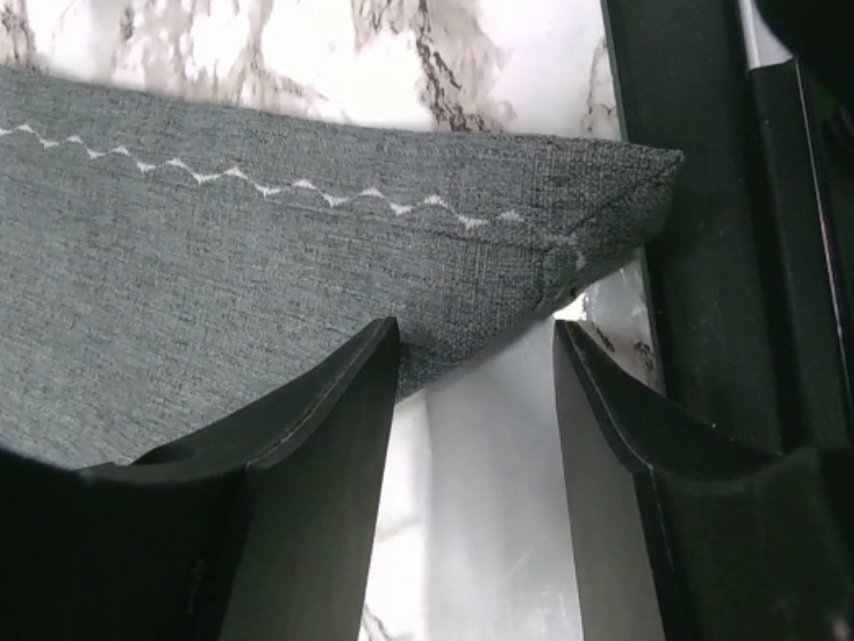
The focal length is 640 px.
**In the approach direction, what's the distance between the fingertips and the cloth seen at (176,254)?**
1.6 inches

**L/R offset to the cloth from the tips?**
left: 3.6 inches

